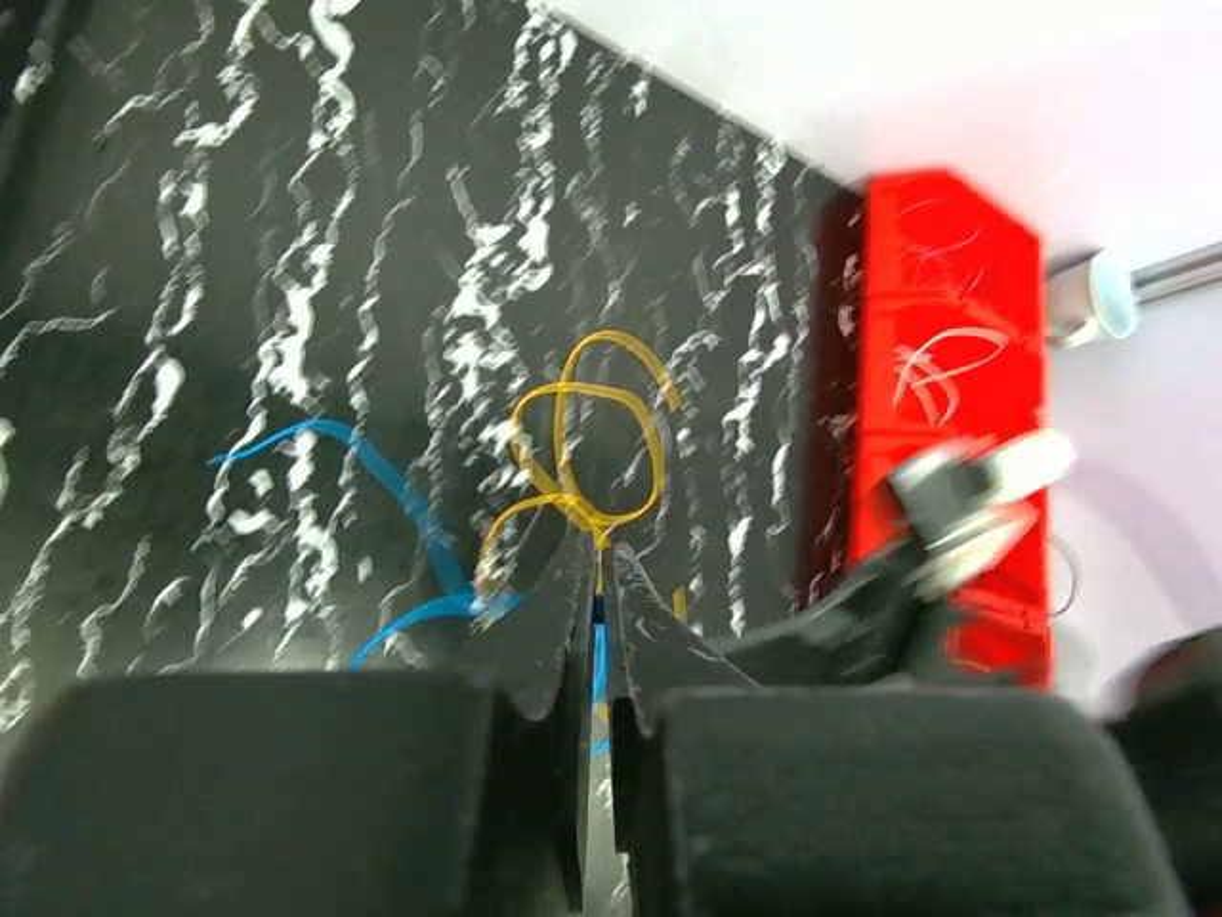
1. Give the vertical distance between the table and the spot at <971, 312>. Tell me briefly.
Relative to the table, the height of the spot at <971, 312> is 3.1 inches.
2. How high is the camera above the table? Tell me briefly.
The lens's height over the table is 16.3 inches.
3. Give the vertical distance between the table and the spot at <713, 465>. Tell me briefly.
Measured up from the table, the spot at <713, 465> is at 0.0 inches.
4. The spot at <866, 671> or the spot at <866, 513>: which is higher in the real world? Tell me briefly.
The one that's higher is the spot at <866, 671>.
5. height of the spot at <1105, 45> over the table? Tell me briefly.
Measured up from the table, the spot at <1105, 45> is at 8.5 inches.
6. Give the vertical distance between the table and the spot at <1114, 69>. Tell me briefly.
The spot at <1114, 69> is 8.2 inches above the table.
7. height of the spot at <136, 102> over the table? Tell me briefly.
Measured up from the table, the spot at <136, 102> is at 0.0 inches.
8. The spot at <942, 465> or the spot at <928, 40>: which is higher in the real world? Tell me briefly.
The one that's higher is the spot at <942, 465>.
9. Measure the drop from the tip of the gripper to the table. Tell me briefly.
To bring its tips level with the table, the hand must descend 11.2 inches.
